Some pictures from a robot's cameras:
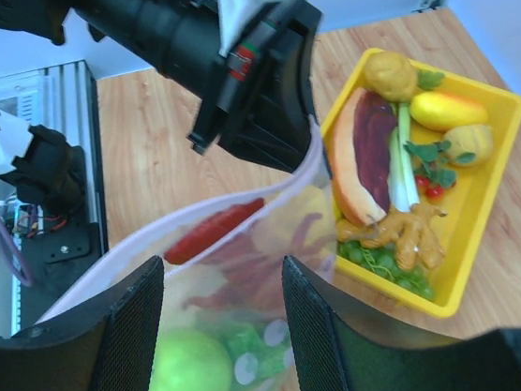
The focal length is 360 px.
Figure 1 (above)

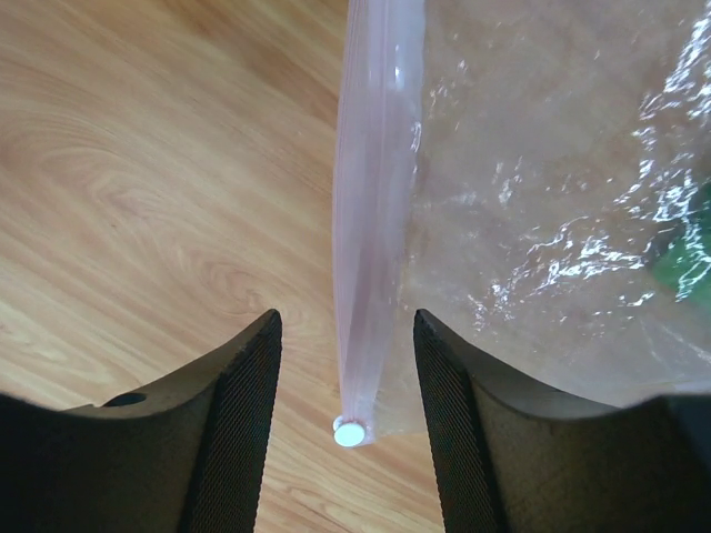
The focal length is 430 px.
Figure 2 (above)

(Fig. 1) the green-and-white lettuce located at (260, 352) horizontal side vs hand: right
